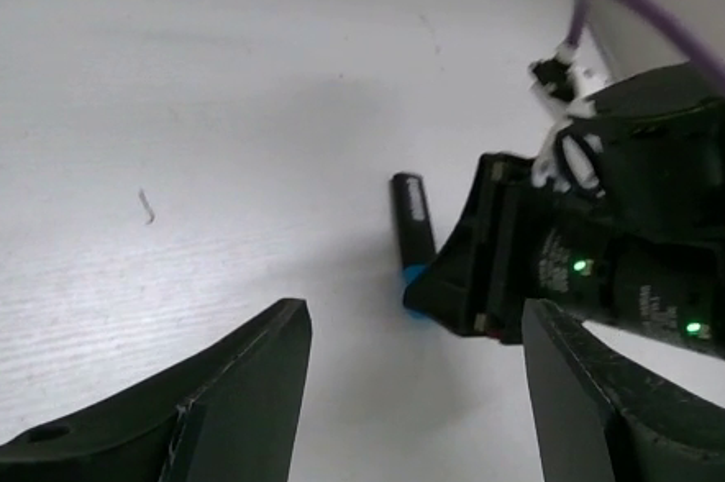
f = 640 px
Q1. What is the forward (approach-axis) distance from the jaw tips to the blue-capped highlighter @ (409, 212)?
A1. 0.208 meters.

Q2. Tell me the sideways offset of the blue-capped highlighter @ (409, 212) relative to the end effector.
A2. Left: 0.014 meters.

